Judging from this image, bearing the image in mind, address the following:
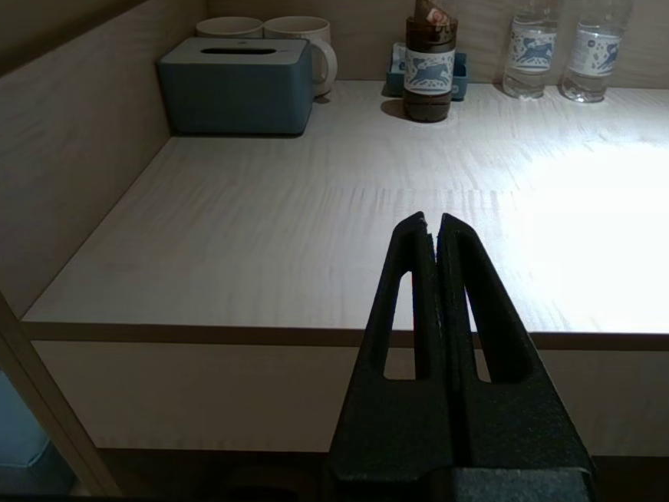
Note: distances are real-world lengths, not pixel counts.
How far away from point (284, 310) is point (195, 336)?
0.226 feet

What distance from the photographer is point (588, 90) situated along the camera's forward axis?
68.8cm

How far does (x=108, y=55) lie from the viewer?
505mm

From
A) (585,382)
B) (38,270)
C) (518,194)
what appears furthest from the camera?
(518,194)

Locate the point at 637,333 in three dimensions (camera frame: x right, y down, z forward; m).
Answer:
(0.226, 0.062, 0.353)

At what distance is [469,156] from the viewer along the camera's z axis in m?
0.57

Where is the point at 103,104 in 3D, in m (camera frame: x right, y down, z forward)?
(-0.216, -0.139, 0.500)

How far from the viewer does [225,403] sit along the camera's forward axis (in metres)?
0.44

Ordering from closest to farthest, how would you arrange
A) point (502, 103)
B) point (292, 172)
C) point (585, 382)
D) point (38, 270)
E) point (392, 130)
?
point (585, 382), point (38, 270), point (292, 172), point (392, 130), point (502, 103)

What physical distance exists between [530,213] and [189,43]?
456mm

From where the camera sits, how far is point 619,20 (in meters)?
0.63

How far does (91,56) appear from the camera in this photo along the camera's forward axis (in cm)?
47.9

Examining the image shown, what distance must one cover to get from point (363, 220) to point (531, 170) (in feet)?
0.70

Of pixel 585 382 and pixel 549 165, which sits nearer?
pixel 585 382

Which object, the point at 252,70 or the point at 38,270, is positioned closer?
the point at 38,270

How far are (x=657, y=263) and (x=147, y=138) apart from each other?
0.53 meters

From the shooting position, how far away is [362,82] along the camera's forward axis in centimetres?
77.1

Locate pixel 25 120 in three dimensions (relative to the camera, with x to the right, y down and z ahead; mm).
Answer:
(-232, -99, 408)

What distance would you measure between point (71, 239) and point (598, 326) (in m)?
0.44

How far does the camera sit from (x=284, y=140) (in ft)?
2.03

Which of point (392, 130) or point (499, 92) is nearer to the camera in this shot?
point (392, 130)

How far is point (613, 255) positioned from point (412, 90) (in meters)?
0.33

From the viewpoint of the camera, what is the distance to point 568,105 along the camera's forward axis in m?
0.69
